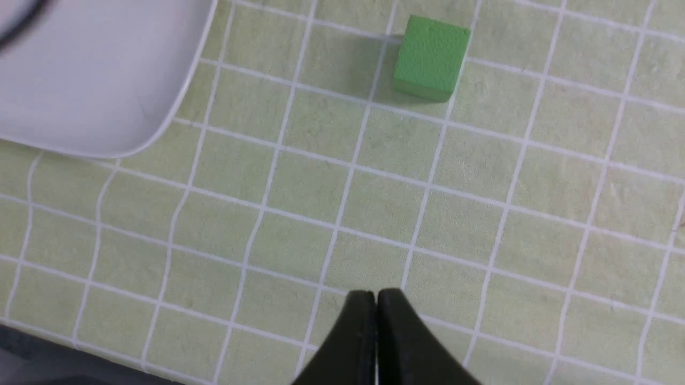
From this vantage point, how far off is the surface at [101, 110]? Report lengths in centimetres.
Roughly 31.2 cm.

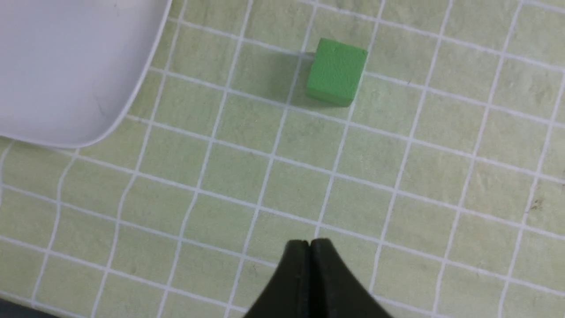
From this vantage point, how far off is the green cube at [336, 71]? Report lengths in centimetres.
Roughly 27.5 cm.

